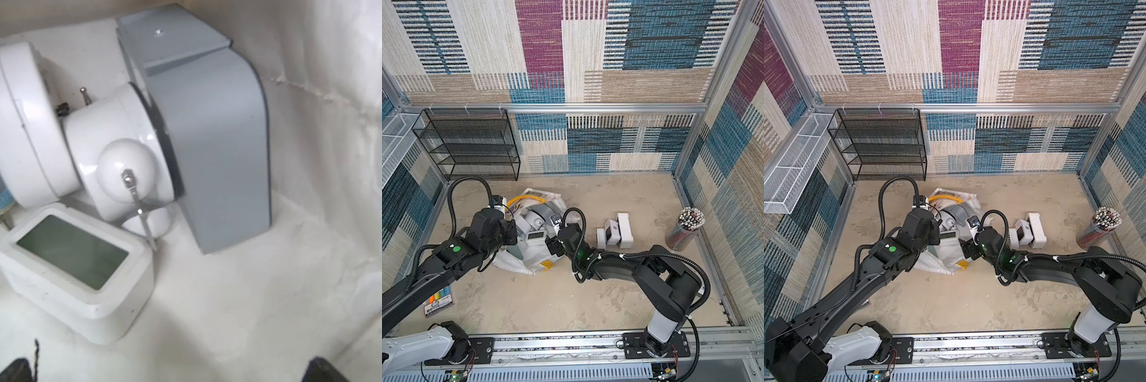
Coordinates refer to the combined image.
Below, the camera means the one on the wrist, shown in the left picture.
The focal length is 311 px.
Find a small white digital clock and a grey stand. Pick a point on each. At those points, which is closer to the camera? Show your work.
Small white digital clock: at (74, 272), depth ≈ 16.7 cm
Grey stand: at (206, 135), depth ≈ 13.4 cm
Compare the depths: 13.4 < 16.7
Answer: grey stand
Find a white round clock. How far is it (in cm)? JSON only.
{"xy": [20, 122], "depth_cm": 16.5}
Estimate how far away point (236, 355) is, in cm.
15.4
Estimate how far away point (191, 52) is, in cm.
15.6
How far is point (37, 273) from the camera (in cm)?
16.7
